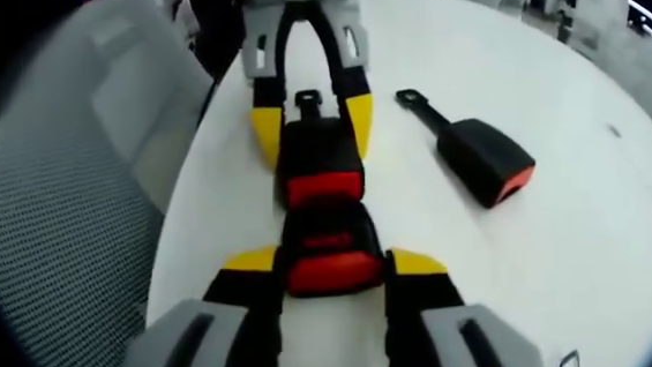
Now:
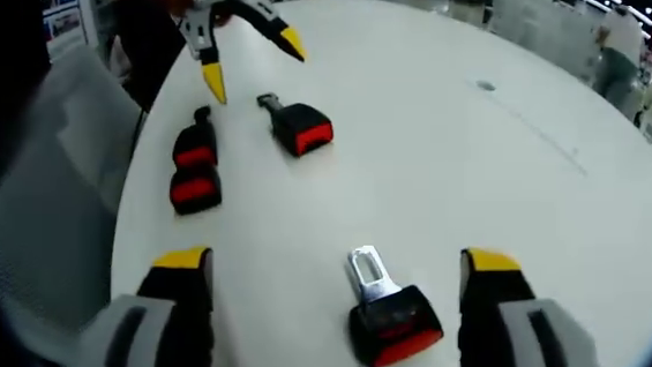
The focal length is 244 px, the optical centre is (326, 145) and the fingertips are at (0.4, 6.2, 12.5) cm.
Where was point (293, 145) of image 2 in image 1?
[493, 190]
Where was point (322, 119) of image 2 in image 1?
[526, 158]
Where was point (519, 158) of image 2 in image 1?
out of view
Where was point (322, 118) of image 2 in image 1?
[526, 156]
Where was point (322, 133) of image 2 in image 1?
[524, 178]
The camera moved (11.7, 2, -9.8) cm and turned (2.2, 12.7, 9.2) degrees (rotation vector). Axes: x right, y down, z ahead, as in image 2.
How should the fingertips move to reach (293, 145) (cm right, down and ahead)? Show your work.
In image 1: (493, 190)
Lens distortion: too large to triangulate
Depth ≈ 25.2 cm
Right of the camera = (x − centre x) × depth ÷ focal length = (293 − 326) × 25.2 ÷ 244 = -3.4 cm
Down from the camera = (y − centre y) × depth ÷ focal length = (145 − 145) × 25.2 ÷ 244 = 0.0 cm
Offset = (right, down, depth) − fingertips = (-3.4, 0.0, 25.2) − (0.4, 6.2, 12.5) = (-3.8, -6.2, 12.7) cm
Between the fingers? no
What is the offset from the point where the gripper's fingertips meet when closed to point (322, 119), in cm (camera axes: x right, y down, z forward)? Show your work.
In image 1: (526, 158)
Lens distortion: too large to triangulate
Depth ≈ 25.8 cm
Right of the camera = (x − centre x) × depth ÷ focal length = (322 − 326) × 25.8 ÷ 244 = -0.4 cm
Down from the camera = (y − centre y) × depth ÷ focal length = (119 − 145) × 25.8 ÷ 244 = -2.7 cm
Offset = (right, down, depth) − fingertips = (-0.4, -2.7, 25.8) − (0.4, 6.2, 12.5) = (-0.8, -8.9, 13.3) cm
Between the fingers? no
